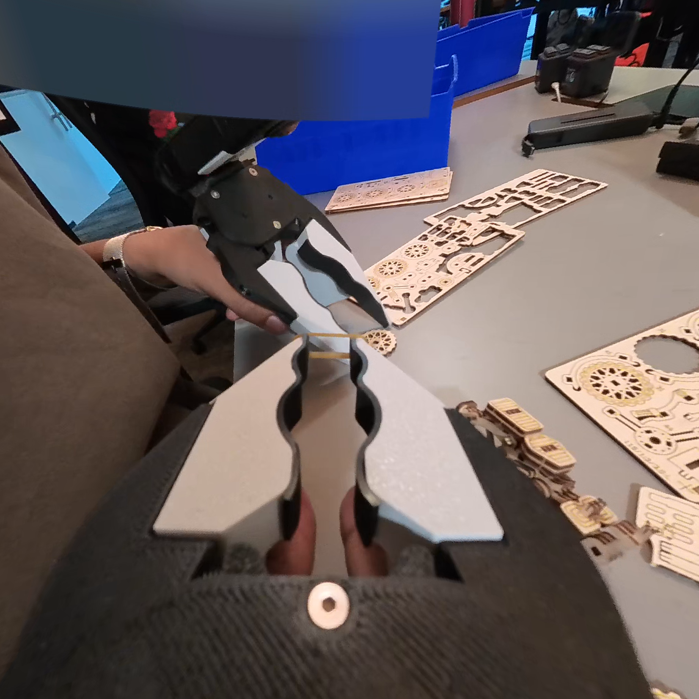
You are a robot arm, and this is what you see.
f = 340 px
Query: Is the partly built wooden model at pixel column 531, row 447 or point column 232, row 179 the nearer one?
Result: partly built wooden model at pixel column 531, row 447
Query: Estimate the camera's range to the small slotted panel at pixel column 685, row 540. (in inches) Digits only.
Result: 5.8
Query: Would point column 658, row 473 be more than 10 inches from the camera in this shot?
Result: no
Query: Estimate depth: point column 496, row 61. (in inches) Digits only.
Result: 31.2
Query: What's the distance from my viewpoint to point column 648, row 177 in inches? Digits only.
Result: 15.1
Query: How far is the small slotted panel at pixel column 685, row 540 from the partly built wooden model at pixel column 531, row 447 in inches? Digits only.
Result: 2.8
